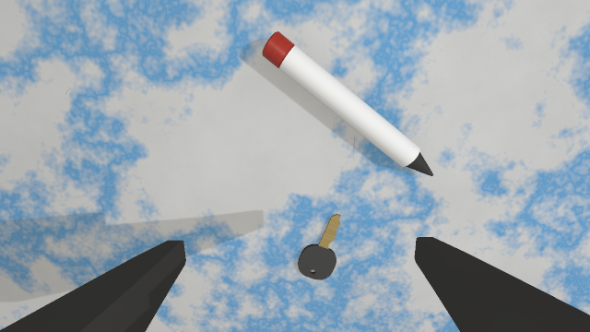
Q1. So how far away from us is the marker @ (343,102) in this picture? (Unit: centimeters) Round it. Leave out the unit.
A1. 15

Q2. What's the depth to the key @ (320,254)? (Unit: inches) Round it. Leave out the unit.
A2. 8

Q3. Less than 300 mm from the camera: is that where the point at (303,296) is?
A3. yep

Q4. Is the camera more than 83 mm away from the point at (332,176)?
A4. yep

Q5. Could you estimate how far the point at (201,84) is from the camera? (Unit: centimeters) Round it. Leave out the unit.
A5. 17

